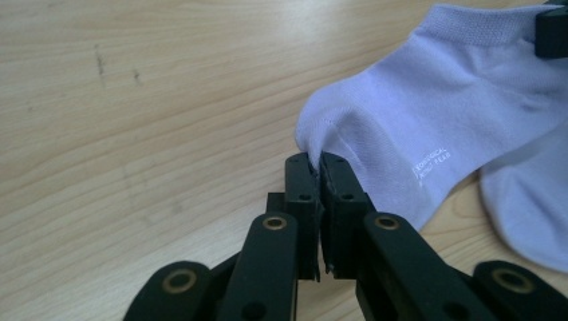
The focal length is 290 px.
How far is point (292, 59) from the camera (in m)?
0.22
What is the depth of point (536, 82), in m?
0.15
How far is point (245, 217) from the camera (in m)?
0.16
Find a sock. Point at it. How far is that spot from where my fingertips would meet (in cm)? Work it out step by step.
Where the fingertips would meet: at (308, 179), depth ~ 11.4 cm
Sock: at (462, 96), depth ~ 16.1 cm
Forward = object depth - fingertip depth = 16.1 - 11.4 = 4.7 cm
Right of the fingertips ~ 9.0 cm
Down from the fingertips ~ -4.3 cm
Straight-line distance = sqrt(forward**2 + right**2 + down**2) = sqrt(4.7**2 + 9.0**2 + (-4.3)**2) = 11.0 cm
